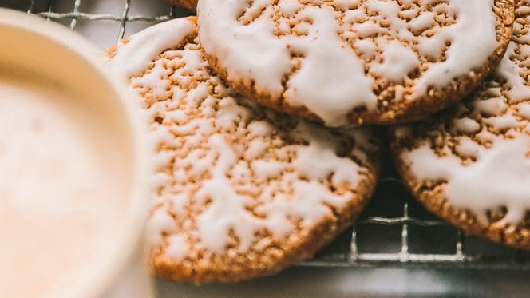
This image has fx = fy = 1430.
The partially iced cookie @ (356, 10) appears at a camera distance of 33.8 centimetres.
